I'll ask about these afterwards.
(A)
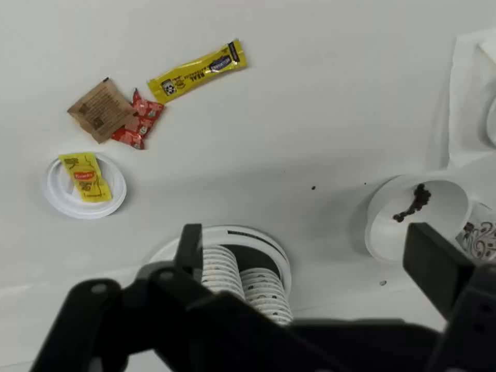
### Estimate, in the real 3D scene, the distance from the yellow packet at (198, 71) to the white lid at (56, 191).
Roughly 22.5 cm.

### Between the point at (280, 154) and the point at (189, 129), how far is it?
Close to 12.2 cm.

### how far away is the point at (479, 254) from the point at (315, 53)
About 36.0 cm, straight-line.

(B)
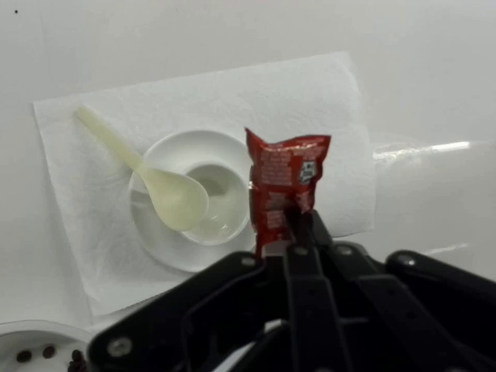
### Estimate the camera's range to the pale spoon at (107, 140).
I'd estimate 30.7 cm.

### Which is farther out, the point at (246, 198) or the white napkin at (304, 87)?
I think the white napkin at (304, 87).

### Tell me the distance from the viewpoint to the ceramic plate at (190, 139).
Around 31.2 cm.

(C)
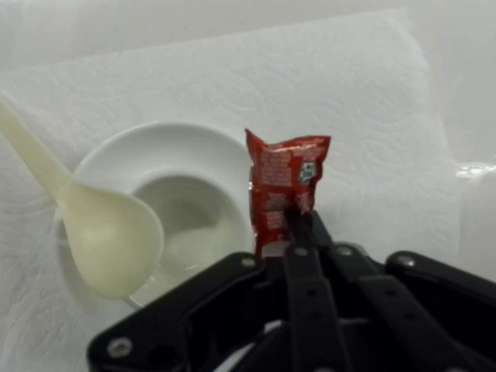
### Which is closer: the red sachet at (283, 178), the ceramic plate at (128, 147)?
It's the red sachet.

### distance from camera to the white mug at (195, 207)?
I'd estimate 20.6 cm.

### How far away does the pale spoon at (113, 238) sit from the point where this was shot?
Around 13.8 cm.

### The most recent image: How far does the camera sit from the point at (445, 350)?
That's 7.7 cm.

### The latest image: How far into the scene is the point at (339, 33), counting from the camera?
It's 23.3 cm away.

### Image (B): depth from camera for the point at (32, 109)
Roughly 29.5 cm from the viewpoint.

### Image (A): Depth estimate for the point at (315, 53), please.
About 42.8 cm from the camera.

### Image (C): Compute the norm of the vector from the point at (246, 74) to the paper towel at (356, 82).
Looks like 6.8 cm.

